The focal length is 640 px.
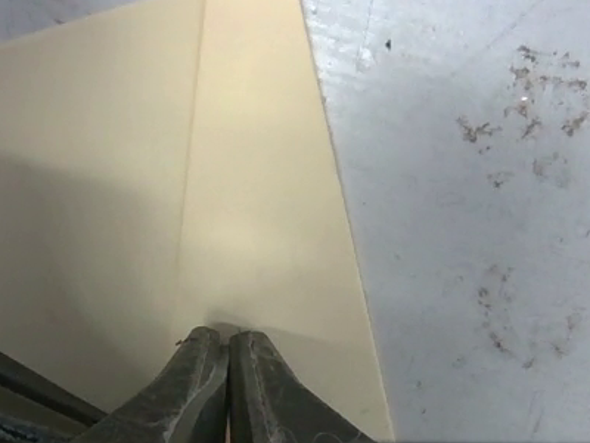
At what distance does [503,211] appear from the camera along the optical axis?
14.3 cm

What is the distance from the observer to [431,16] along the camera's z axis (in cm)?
14.0

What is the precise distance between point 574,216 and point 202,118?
0.274 feet

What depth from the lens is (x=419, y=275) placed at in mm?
146

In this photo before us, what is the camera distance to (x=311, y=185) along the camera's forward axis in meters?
0.145

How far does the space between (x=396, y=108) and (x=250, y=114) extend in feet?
0.105

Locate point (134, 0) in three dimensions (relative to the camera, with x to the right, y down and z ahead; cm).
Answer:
(-3.6, -4.9, 14.4)

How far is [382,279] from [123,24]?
0.082m

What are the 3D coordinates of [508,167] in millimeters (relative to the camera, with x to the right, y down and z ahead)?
(45, -11, 142)

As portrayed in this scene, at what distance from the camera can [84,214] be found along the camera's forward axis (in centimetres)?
15.1

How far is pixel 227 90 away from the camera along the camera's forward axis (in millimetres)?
145

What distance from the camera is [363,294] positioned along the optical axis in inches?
5.81

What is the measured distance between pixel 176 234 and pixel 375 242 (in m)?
0.046

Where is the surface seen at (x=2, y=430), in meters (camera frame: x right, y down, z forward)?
(-0.048, 0.034, 0.099)

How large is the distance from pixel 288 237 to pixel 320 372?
0.033 metres

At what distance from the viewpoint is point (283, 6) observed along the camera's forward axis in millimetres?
142

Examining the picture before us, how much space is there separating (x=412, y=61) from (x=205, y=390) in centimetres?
8.2

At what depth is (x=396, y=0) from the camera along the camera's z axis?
14.0 centimetres
